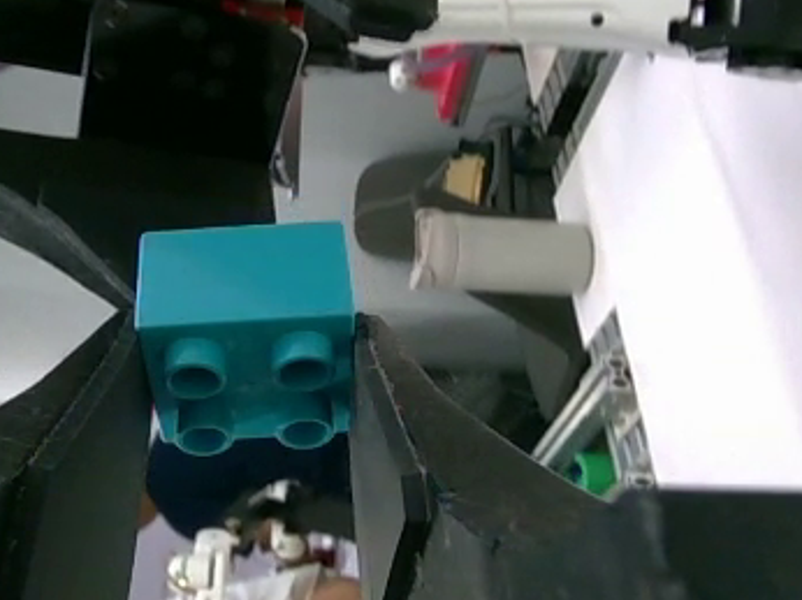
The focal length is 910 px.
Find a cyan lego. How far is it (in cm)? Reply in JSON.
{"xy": [244, 325], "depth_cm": 12.8}
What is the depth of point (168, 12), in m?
0.21
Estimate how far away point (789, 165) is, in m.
0.63
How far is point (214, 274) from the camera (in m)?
0.13
